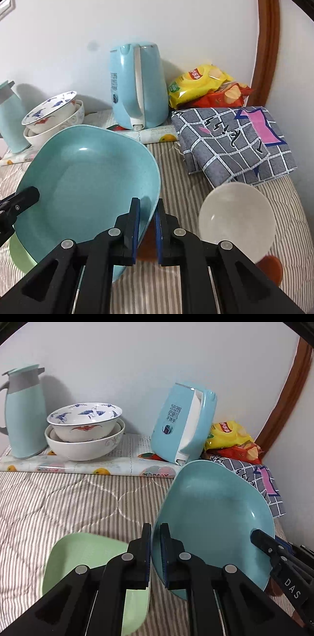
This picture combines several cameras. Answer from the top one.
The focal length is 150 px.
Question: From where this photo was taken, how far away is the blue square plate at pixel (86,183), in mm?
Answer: 147 millimetres.

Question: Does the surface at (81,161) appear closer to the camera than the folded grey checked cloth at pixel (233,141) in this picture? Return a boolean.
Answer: True

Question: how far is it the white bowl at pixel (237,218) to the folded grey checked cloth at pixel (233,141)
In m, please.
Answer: 0.151 metres.

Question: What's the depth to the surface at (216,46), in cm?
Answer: 35.1 centimetres.

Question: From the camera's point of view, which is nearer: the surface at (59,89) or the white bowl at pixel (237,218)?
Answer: The white bowl at pixel (237,218).

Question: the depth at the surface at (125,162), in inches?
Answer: 5.9 inches.

